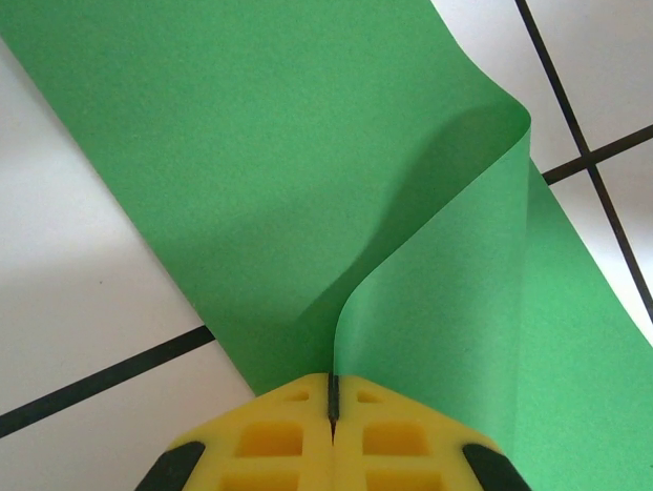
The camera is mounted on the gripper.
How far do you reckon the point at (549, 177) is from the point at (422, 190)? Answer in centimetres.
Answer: 4.2
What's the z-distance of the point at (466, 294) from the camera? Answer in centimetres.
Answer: 9.4
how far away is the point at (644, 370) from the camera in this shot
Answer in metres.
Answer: 0.121
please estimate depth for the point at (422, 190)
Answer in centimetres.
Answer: 10.8
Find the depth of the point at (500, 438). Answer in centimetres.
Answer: 9.4
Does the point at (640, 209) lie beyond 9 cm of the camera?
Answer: yes
